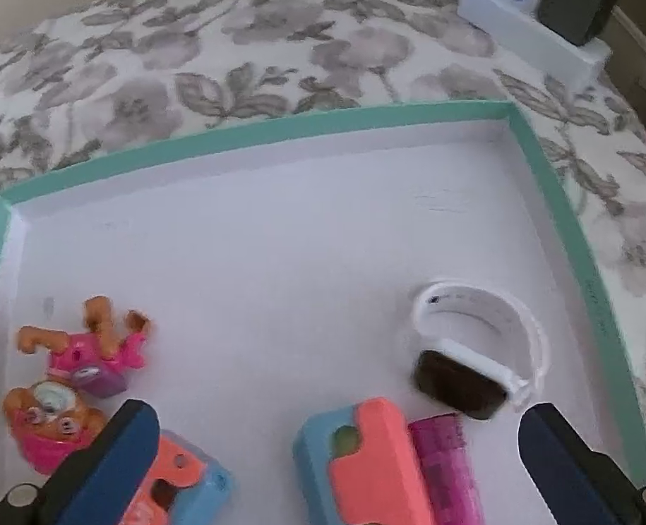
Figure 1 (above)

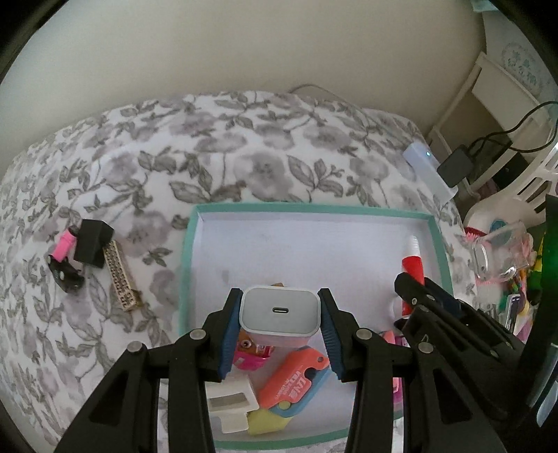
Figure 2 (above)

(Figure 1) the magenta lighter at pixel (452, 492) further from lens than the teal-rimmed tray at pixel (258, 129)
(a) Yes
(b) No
b
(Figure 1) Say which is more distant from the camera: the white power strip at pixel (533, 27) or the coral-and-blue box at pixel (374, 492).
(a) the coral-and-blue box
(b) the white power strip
b
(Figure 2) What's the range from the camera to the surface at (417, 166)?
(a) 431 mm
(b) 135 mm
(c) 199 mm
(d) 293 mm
d
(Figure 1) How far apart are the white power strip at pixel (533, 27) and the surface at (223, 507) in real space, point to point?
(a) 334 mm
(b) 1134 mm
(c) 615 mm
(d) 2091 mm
a
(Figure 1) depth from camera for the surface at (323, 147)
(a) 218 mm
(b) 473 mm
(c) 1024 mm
a
